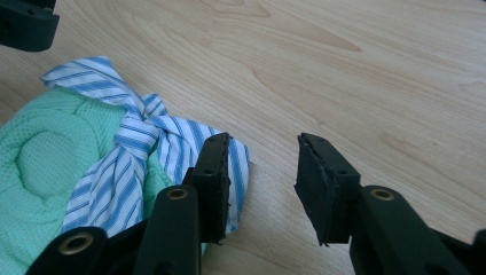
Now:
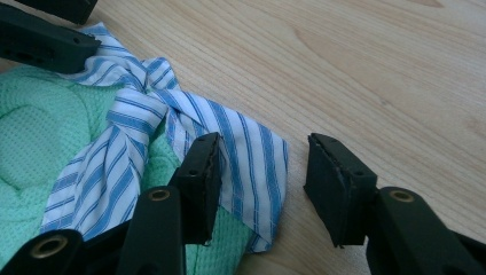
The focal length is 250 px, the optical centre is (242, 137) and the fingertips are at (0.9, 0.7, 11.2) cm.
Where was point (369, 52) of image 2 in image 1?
[308, 85]
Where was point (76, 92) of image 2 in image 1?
[84, 119]
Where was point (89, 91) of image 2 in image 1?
[95, 117]
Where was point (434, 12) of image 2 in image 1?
[356, 54]
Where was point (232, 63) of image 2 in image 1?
[205, 98]
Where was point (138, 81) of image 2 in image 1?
[138, 111]
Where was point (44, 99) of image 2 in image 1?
[60, 125]
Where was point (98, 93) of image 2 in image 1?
[102, 119]
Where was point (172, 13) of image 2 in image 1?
[159, 60]
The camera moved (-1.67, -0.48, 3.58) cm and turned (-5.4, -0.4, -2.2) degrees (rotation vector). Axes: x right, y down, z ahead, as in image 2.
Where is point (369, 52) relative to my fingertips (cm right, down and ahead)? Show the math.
In image 1: (308, 85)
Lens distortion: small
Corrected for the turn = (308, 85) rotated by (5.4, 0.4, 2.2) degrees = (314, 62)
Parallax in x = 314 - 369 = -55 px
Pixels from centre = 314 - 242 = 72 px
Depth = (focal length · move right - pixels from centre · move ahead) / parallax = (250 · (-1.67) - 72 · 3.58) / (-55) = (-417.5 - 257.76) / (-55) = -675.26 / (-55) = 12.3 cm
Right of the camera = (x - centre x) · depth / focal length = (369 - 242) · 12.3 / 250 = 6.2 cm
Down from the camera = (y - centre y) · depth / focal length = (52 - 137) · 12.3 / 250 = -4.2 cm
Offset = (right, down, depth) - fingertips = (6.2, -4.2, 12.3) - (0.9, 0.7, 11.2) = (5.3, -4.9, 1.1) cm
Is that point where the fingertips would close? no
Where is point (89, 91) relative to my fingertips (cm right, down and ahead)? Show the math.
In image 1: (95, 117)
Lens distortion: small
Corrected for the turn = (95, 117) rotated by (5.4, 0.4, 2.2) degrees = (97, 87)
Parallax in x = 97 - 89 = 8 px, too small to triangulate
Depth by eye ≈ 12.3 cm
Right of the camera = (x - centre x) · depth / focal length = (89 - 242) · 12.3 / 250 = -7.5 cm
Down from the camera = (y - centre y) · depth / focal length = (91 - 137) · 12.3 / 250 = -2.3 cm
Offset = (right, down, depth) - fingertips = (-7.5, -2.3, 12.3) - (0.9, 0.7, 11.2) = (-8.4, -3.0, 1.1) cm
Is that point where the fingertips would close? no
